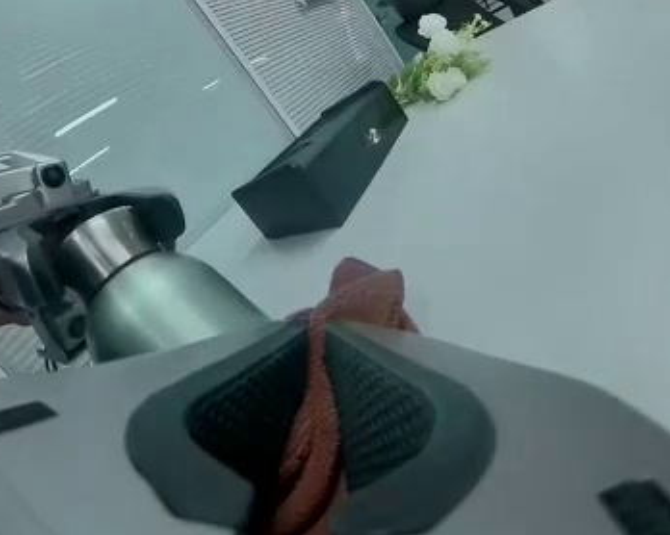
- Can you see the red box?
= no
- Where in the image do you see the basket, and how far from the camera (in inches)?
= basket not visible
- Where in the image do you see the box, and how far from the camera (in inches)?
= (320, 181), 10.8 in
